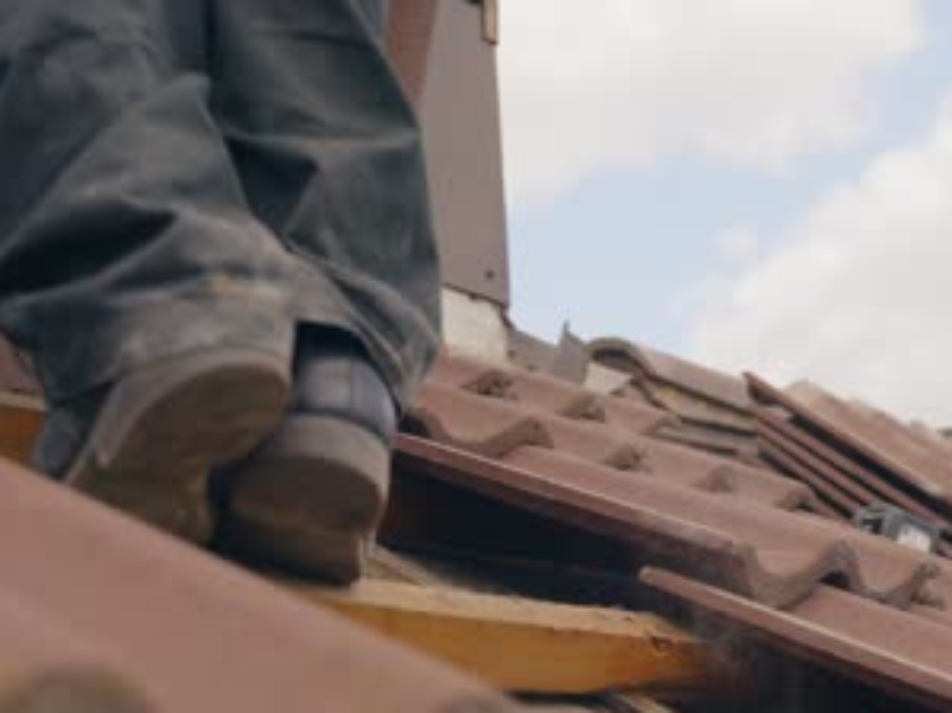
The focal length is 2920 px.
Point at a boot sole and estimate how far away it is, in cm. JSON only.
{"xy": [179, 437], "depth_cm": 160.9}
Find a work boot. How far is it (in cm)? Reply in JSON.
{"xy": [319, 469], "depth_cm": 166.0}
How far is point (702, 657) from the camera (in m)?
2.179
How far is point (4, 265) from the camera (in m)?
1.678
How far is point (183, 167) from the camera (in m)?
1.672
